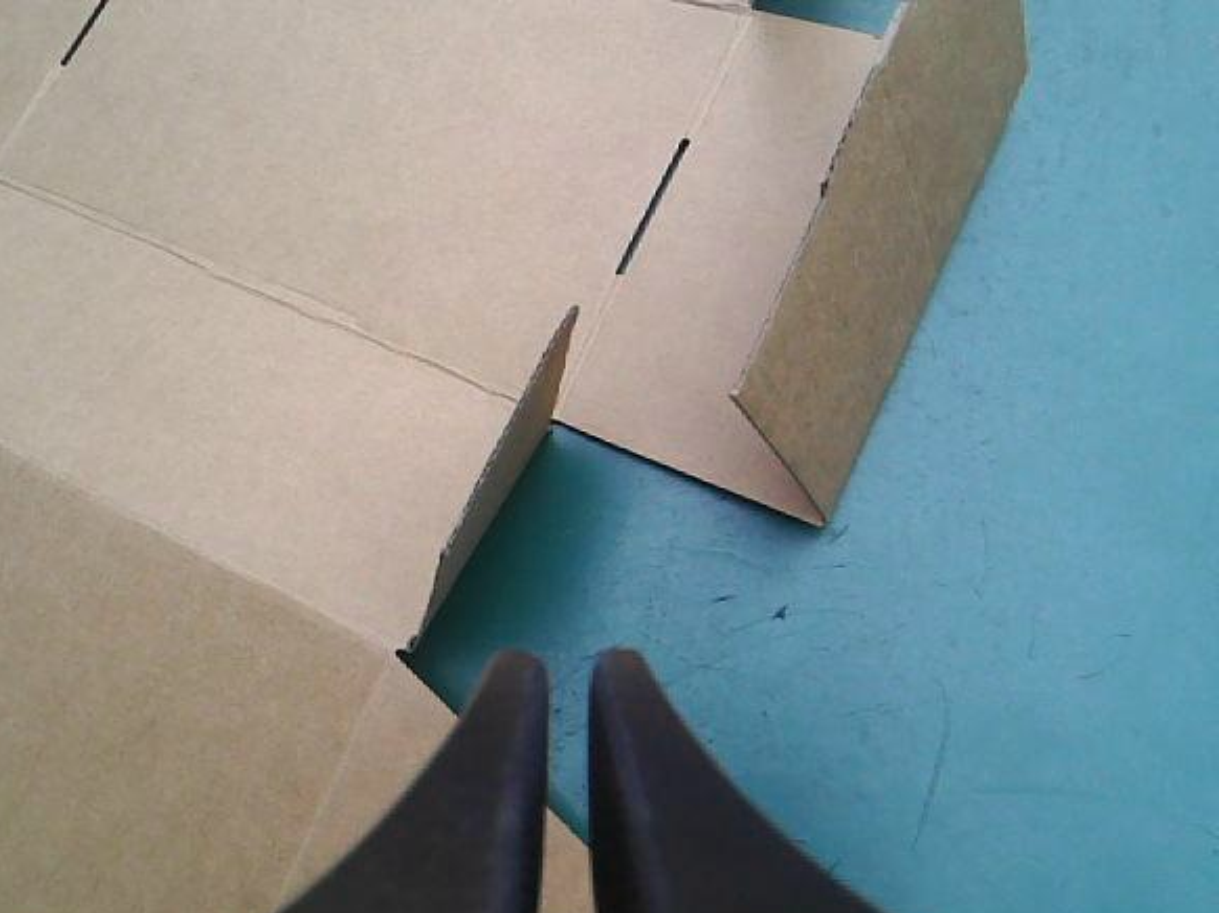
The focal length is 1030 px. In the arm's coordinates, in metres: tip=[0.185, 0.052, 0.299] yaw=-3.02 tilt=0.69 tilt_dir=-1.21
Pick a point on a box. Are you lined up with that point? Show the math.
Box: pixel (262, 281)
Going straight down, the gripper lands at: (674, 763)
Error right in the image ≈ -0.158 m
Error up in the image ≈ 0.181 m
Image right, in the arm's axes = (cos(yaw), sin(yaw)) = (cos(-3.02), sin(-3.02)) = (-0.993, -0.121)
Image up, in the arm's axes = (-sin(yaw), cos(yaw)) = (0.121, -0.993)
Move = error right × image right + error up × image up = -0.158 × (-0.993, -0.121) + 0.181 × (0.121, -0.993) = (0.179, -0.161) m
Goal = tip + move = (0.185, 0.052) + (0.179, -0.161) = (0.364, -0.109) m
Distance to move = √(0.179² + (-0.161)²) = 0.241 m
Lined up (within 0.02 m)? 0.241 ≥ 0.02, so no
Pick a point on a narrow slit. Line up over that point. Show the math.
Narrow slit: pixel (681, 147)
Going straight down, the gripper lands at: (674, 763)
Error right in the image ≈ 0.007 m
Error up in the image ≈ 0.227 m
Image right, in the arm's axes = (cos(yaw), sin(yaw)) = (cos(-3.02), sin(-3.02)) = (-0.993, -0.121)
Image up, in the arm's axes = (-sin(yaw), cos(yaw)) = (0.121, -0.993)
Move = error right × image right + error up × image up = 0.007 × (-0.993, -0.121) + 0.227 × (0.121, -0.993) = (0.021, -0.226) m
Goal = tip + move = (0.185, 0.052) + (0.021, -0.226) = (0.206, -0.174) m
Distance to move = √(0.021² + (-0.226)²) = 0.227 m
Already lined up (within 0.02 m)? 0.227 ≥ 0.02, so no
